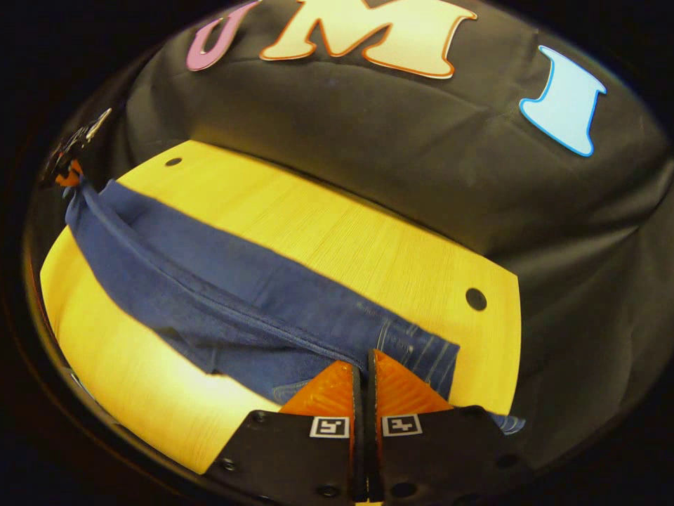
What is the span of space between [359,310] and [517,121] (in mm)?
420

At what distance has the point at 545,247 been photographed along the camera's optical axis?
0.352 metres

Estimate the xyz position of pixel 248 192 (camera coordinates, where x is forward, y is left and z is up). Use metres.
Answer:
(0.437, 0.190, 0.143)

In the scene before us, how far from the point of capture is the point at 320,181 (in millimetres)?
494

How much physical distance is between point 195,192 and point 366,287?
1.416ft

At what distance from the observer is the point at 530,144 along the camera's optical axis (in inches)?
8.92

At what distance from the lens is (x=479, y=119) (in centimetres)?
24.5

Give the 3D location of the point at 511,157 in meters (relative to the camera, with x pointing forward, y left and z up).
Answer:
(0.269, -0.293, 0.193)

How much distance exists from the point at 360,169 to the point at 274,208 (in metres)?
0.195

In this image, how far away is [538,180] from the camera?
10.48 inches

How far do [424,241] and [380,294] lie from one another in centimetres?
17.4

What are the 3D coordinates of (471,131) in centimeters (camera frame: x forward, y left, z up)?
(27.0, -21.1, 23.2)

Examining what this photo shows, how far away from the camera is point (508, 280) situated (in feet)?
1.307

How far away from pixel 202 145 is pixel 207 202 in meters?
0.345

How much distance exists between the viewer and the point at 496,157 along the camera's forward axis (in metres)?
0.287

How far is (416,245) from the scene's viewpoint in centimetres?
40.9

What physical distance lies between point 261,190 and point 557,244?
0.679 meters

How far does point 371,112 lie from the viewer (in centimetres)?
32.2
